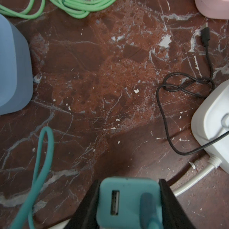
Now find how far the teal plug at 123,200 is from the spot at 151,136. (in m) 0.094
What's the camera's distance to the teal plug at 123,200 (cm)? 7.6
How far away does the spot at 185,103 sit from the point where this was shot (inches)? 6.3
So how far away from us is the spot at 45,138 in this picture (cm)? 16.3
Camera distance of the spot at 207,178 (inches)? 5.8
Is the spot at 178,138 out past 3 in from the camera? yes
